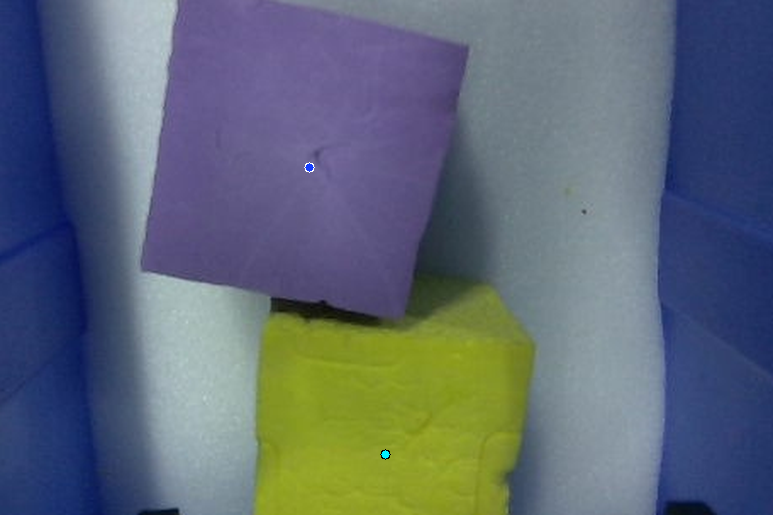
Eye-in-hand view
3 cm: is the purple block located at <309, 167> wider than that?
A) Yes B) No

A

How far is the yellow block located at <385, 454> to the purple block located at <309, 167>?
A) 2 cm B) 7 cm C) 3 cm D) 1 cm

B

